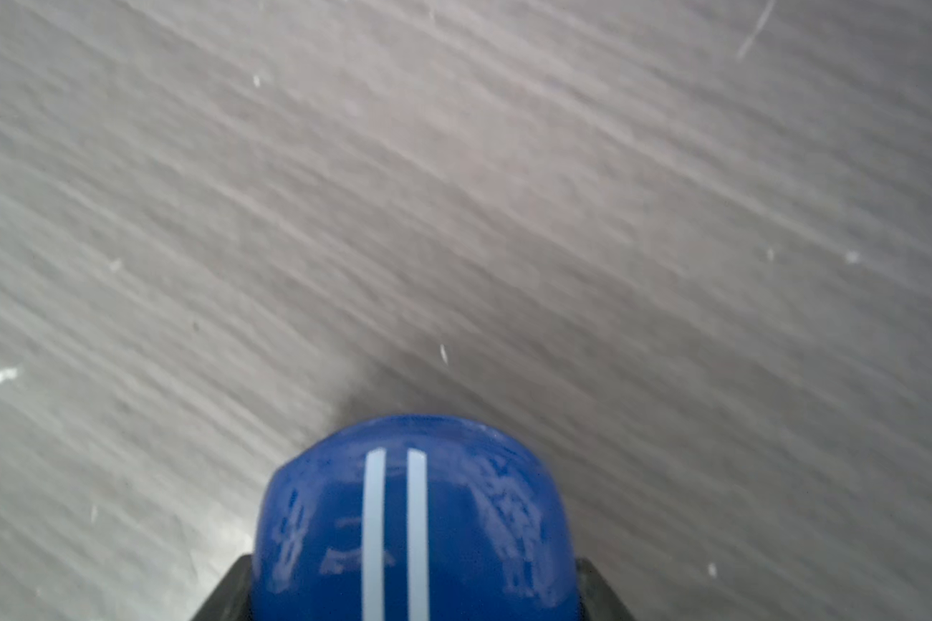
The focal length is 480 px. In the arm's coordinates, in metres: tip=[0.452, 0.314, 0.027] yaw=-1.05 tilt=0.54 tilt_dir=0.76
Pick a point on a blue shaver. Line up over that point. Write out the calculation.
Blue shaver: at (412, 582)
Spot straight below the gripper: (439, 582)
Error right in the picture ≈ -0.001 m
Error up in the picture ≈ 0.012 m
Picture right, in the arm's axes = (cos(yaw), sin(yaw)) = (cos(-1.05), sin(-1.05)) = (0.498, -0.867)
Picture up, in the arm's axes = (-sin(yaw), cos(yaw)) = (0.867, 0.498)
Move = error right * picture right + error up * picture up = -0.001 * (0.498, -0.867) + 0.012 * (0.867, 0.498) = (0.010, 0.007) m
New position = tip + move = (0.452, 0.314) + (0.010, 0.007) = (0.462, 0.321) m
Distance to move = sqrt(0.010^2 + 0.007^2) = 0.012 m
Already lined up (within 0.02 m)? 0.012 < 0.02, so yes
